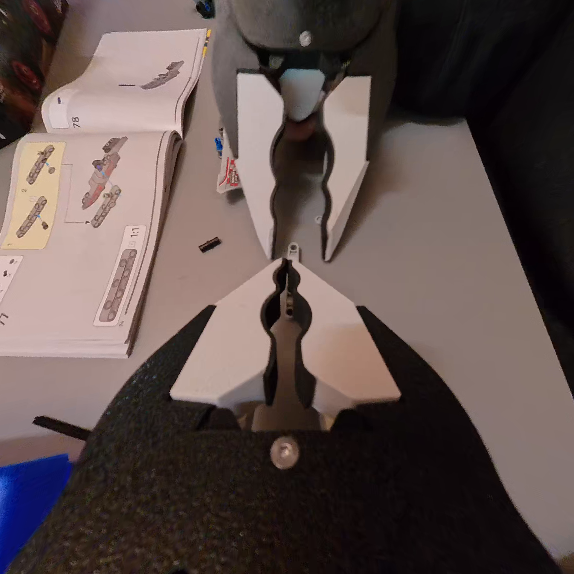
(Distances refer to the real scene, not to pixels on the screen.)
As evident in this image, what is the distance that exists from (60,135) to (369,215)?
27.3 cm

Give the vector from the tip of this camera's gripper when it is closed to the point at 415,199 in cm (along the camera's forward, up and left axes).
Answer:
(4.1, 5.6, -10.4)

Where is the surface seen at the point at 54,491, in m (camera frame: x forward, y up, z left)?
(0.103, -0.088, 0.099)

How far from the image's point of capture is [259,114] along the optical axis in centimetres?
13.2

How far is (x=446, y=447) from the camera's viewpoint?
54mm

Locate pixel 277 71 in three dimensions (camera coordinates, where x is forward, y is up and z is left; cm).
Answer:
(12.9, 11.5, 0.5)

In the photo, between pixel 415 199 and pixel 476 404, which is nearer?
pixel 476 404

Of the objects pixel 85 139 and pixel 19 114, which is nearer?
pixel 85 139

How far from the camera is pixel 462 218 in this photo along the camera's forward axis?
0.185 meters

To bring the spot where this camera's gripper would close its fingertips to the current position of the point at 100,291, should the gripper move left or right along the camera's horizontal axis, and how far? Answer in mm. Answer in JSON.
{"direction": "left", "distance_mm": 131}

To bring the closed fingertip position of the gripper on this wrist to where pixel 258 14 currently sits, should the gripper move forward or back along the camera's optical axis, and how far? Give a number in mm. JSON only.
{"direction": "back", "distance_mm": 38}

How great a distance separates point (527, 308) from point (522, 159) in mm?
124

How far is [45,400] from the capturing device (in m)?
0.145

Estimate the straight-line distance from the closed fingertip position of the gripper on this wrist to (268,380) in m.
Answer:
0.092

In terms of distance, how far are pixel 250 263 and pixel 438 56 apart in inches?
8.32

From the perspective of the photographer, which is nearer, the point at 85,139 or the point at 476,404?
the point at 476,404

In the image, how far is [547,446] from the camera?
0.130 meters

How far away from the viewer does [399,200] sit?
19.4 centimetres

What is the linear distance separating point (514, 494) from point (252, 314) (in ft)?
0.534

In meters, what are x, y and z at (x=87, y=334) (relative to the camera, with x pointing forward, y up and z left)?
(0.155, -0.031, 0.129)

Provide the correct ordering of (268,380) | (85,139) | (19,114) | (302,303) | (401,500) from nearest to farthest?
1. (401,500)
2. (268,380)
3. (302,303)
4. (85,139)
5. (19,114)

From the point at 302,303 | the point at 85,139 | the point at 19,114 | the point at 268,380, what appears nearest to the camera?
the point at 268,380

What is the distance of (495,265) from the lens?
0.170m

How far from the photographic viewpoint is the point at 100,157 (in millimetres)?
197

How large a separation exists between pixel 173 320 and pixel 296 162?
0.542 feet

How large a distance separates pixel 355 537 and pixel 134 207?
224 mm

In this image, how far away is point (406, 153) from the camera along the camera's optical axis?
8.37 inches
